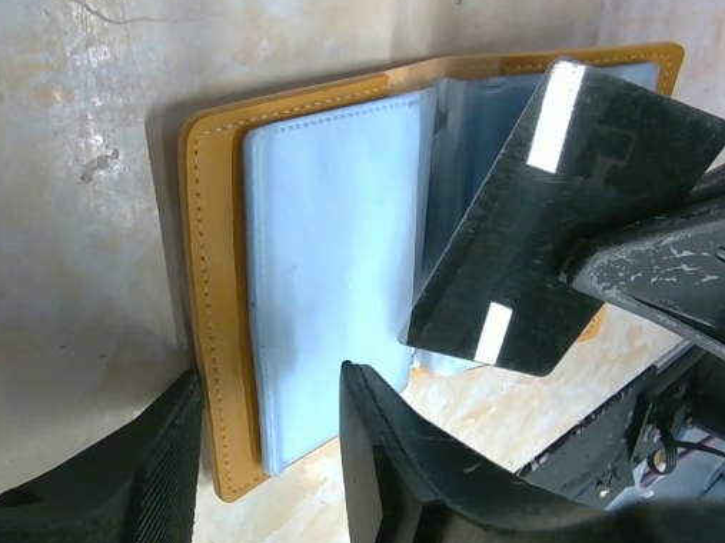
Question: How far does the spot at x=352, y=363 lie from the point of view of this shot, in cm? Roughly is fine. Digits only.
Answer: 15

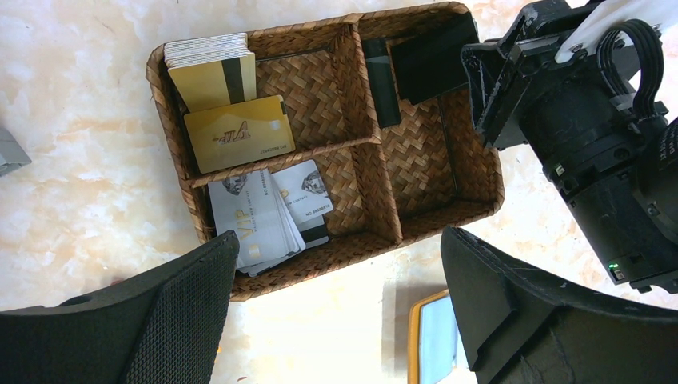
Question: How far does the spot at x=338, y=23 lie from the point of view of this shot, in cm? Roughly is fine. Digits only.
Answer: 26

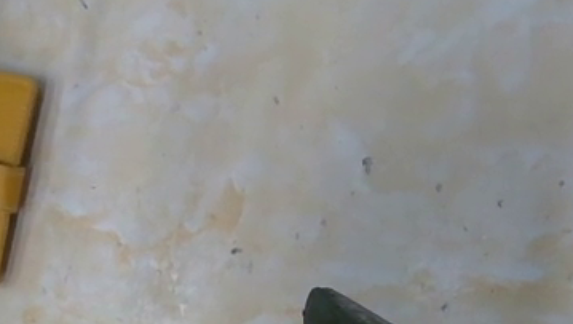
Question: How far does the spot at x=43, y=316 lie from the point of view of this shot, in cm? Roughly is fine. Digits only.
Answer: 30

